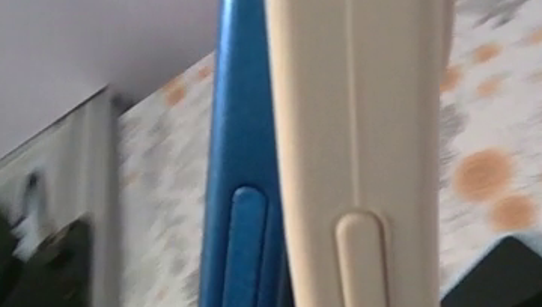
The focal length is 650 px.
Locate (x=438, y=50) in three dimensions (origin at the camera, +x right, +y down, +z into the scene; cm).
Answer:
(1.1, -0.7, 4.2)

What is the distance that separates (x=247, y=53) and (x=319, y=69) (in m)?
0.013

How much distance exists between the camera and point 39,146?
839 mm

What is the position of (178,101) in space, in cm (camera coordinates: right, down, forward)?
(-9.4, -5.4, 72.1)

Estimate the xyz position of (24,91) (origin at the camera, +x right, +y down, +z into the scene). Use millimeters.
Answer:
(-281, -71, 819)

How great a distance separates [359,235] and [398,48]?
14mm

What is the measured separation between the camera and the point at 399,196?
0.045m

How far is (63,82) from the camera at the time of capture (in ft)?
2.679

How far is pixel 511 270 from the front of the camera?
355 mm

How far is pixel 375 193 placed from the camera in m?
0.045

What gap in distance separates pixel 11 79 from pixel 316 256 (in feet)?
2.689

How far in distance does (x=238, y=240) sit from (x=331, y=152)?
18mm

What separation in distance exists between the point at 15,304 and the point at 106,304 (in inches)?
2.68

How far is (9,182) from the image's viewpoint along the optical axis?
2.708 ft

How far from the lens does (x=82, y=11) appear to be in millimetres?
761

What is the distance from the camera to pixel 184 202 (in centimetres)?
60.7

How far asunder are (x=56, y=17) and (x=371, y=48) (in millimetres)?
771

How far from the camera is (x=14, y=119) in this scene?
84.1 cm
